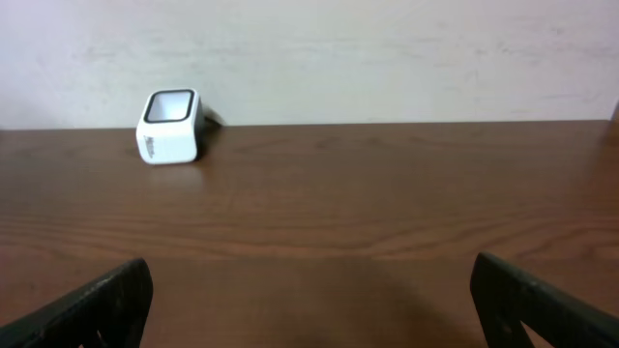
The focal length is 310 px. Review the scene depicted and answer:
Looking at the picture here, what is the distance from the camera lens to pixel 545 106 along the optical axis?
0.593 m

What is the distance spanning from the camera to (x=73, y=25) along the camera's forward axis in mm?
535

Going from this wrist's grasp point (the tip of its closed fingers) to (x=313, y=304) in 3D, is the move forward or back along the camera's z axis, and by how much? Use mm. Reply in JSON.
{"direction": "forward", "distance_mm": 174}

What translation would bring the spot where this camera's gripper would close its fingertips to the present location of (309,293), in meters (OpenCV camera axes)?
(0.002, 0.073, 0.184)

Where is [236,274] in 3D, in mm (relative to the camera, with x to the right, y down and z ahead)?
(-67, 98, 301)

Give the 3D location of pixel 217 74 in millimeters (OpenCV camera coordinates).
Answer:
(-163, -178, 572)

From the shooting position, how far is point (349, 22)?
0.526 meters

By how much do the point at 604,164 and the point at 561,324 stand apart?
544 mm

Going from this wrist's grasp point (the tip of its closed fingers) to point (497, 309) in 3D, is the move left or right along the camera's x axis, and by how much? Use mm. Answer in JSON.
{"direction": "right", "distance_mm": 51}

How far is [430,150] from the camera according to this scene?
1.650 ft

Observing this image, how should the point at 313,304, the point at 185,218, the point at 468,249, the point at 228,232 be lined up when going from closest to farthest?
the point at 313,304
the point at 468,249
the point at 228,232
the point at 185,218

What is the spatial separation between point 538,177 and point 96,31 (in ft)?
2.412

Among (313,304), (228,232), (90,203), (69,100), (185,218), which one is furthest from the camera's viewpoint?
(69,100)

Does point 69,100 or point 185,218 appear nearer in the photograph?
point 185,218

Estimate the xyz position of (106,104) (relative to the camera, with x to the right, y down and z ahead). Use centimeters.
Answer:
(-38.8, -13.1, 60.4)

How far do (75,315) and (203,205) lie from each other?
0.343 meters

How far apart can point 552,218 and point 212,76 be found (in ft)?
1.813

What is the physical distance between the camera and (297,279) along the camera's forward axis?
293 mm

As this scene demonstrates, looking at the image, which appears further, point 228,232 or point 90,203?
point 90,203

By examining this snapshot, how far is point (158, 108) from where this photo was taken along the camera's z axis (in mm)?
505

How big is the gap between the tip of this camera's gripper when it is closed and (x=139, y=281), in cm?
4.7

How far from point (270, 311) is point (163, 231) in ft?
0.560

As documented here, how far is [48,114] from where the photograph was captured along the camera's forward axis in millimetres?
615

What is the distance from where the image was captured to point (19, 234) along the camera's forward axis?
0.364 meters

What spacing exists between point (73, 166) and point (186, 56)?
0.260 metres

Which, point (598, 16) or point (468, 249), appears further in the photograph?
point (598, 16)

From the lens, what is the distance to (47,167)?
500mm
